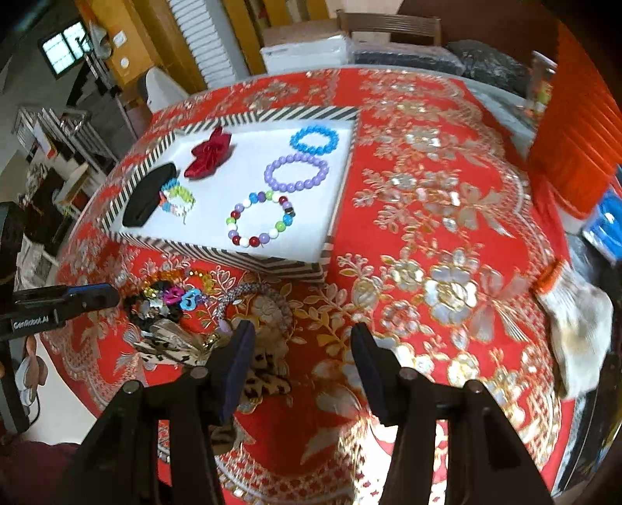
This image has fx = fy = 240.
The leopard-print fabric bow seen at column 175, row 346 appears at a camera distance of 166 millimeters.
In this image, the depth of pixel column 337, row 93 is roughly 348 millimeters.
In this image, the depth of the striped-rim white tray seen at column 272, row 266 is roughly 177 millimeters.
The distance between the camera and pixel column 456, row 278 comes out to 164 millimeters.
Between pixel column 184, row 134 and pixel column 306, row 133, the one that lies farther from the camera is pixel column 184, row 134.
The real-world distance between pixel column 291, row 93 and the leopard-print fabric bow seen at column 175, row 346 is approximately 474 millimeters.
The real-world distance between the striped-rim white tray seen at column 272, row 266 and pixel column 306, row 133 is approximately 210 millimeters.
Pixel column 291, row 93 sits 386 millimeters from the camera.
